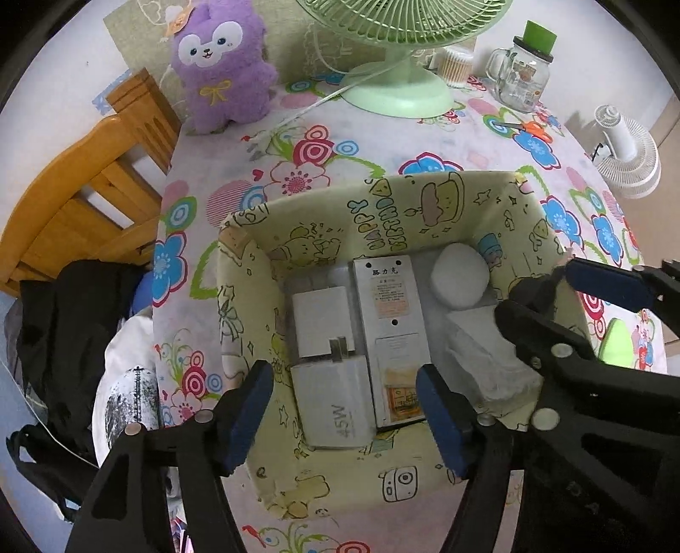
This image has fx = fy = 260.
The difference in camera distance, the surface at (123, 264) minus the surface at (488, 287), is 37 cm.
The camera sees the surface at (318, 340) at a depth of 18 cm.
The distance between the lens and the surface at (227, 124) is 30 cm.
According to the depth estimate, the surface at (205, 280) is 23 cm from the camera.
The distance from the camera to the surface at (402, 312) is 18 cm.
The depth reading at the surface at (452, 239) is 19 cm.
